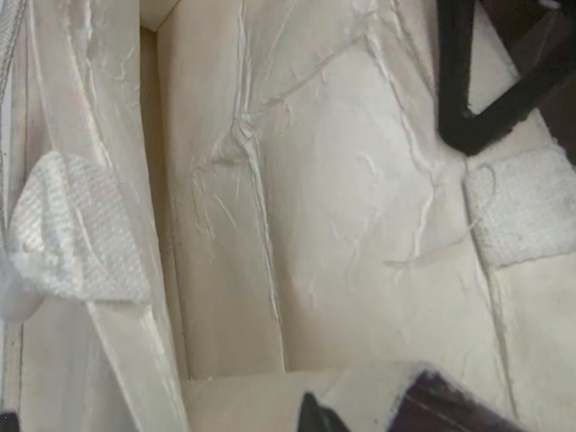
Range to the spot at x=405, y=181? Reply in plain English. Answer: The depth is 0.245 meters.
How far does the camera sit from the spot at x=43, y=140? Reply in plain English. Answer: 0.145 meters.
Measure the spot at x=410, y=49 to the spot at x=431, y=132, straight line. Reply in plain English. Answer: About 0.034 meters.
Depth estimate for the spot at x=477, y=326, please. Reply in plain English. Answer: The camera is 0.220 meters from the spot at x=477, y=326.
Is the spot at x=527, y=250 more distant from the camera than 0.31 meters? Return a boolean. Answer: False
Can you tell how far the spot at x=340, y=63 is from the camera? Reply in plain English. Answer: About 0.263 meters.
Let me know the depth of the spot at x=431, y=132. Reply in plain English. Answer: Depth: 0.238 meters.
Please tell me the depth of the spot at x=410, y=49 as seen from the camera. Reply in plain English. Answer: It's roughly 0.239 meters from the lens.
